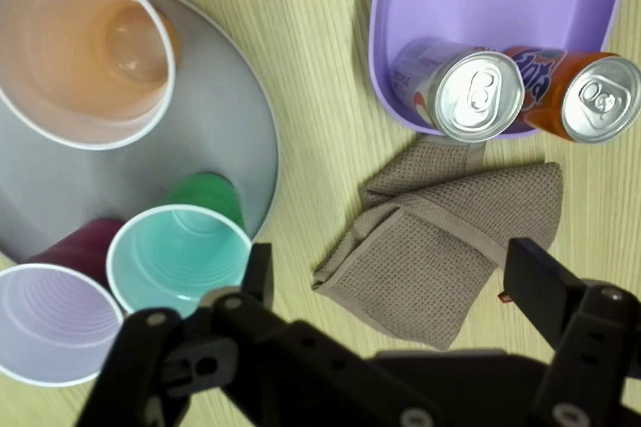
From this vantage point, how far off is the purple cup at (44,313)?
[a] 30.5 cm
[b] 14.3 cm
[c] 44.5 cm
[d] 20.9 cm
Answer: a
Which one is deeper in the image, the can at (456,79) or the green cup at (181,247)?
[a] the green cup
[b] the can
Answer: a
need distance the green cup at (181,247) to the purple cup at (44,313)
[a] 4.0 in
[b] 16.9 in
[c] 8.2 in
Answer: a
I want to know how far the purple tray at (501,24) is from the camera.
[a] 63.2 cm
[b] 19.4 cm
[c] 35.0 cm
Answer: c
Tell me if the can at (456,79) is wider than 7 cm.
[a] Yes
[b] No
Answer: b
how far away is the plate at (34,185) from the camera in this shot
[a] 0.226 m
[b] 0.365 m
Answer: b
